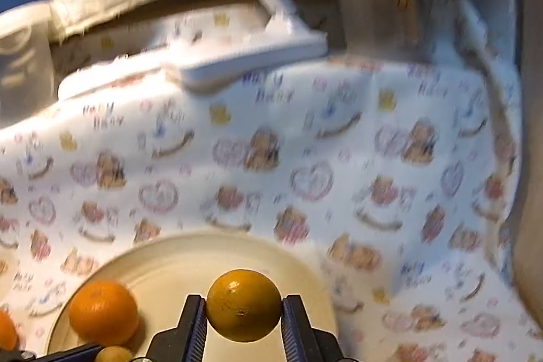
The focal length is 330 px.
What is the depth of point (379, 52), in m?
0.227
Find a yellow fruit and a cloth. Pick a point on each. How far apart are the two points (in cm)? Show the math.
Yellow fruit: pixel (242, 303), depth ≈ 11.1 cm
Cloth: pixel (384, 169), depth ≈ 24.6 cm
Difference across the image ≈ 13.4 cm
Depth difference = 24.6 - 11.1 = 13.5 cm
Total distance = √(difference across the image² + depth difference²) = √(13.4² + 13.5²) = 19.0 cm
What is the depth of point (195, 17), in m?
0.287
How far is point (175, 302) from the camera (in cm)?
23.9
